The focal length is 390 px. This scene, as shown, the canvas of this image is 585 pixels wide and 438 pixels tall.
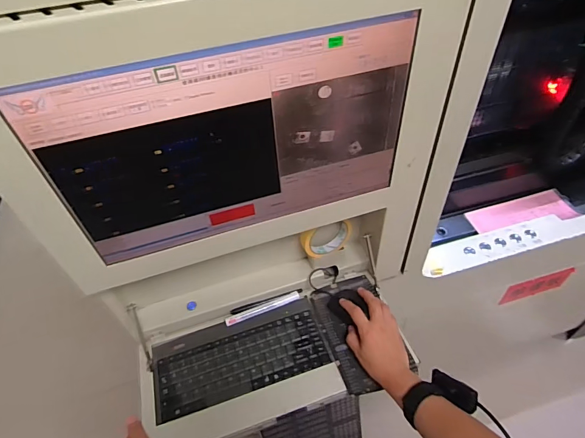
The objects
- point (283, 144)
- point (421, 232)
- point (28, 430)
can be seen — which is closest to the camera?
point (283, 144)

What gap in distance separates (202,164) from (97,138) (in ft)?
0.357

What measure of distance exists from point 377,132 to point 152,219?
30.2cm

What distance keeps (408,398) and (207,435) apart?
30.6 cm

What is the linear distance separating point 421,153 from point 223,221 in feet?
0.962

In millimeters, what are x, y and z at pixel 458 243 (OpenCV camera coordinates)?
(396, 56, 922)

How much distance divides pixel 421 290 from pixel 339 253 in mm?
1189

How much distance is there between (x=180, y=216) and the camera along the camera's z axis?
1.616 feet

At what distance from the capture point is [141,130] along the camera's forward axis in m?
0.392

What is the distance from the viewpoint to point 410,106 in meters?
0.474

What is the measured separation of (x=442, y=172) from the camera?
1.913ft

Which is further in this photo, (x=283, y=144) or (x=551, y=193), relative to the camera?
(x=551, y=193)

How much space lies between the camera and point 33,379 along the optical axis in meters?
1.607

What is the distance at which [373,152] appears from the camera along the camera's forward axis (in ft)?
1.675

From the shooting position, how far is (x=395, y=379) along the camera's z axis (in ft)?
1.868

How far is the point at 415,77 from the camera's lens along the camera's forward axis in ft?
1.460

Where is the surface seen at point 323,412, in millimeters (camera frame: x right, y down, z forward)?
(90, 561, 1146)

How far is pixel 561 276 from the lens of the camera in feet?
3.265

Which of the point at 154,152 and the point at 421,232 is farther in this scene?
the point at 421,232

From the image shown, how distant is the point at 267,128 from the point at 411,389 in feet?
1.340

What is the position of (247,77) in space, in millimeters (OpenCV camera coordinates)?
(-45, -143, 385)

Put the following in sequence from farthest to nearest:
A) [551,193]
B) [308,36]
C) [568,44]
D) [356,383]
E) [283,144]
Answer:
[551,193] > [568,44] > [356,383] > [283,144] > [308,36]

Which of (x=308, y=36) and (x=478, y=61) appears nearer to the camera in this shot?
(x=308, y=36)
